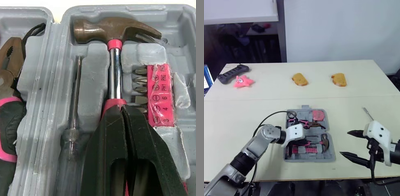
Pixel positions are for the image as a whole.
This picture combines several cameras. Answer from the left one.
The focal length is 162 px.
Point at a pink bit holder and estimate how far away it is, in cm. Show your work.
Position in the image: (160, 98)
Edges: (147, 96), (172, 94)
Apparent span = sqrt((172 - 147)^2 + (96 - 94)^2) = 25 px
Actual span: about 1.6 cm
Depth = focal length * actual span / apparent span = 162 * 1.6 / 25 = 10.4 cm
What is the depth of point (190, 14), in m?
0.13
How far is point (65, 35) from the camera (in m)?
0.13
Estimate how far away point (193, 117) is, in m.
0.11
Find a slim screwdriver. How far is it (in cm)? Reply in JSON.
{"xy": [76, 102], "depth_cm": 11.0}
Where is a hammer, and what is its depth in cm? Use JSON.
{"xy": [115, 30], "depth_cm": 12.8}
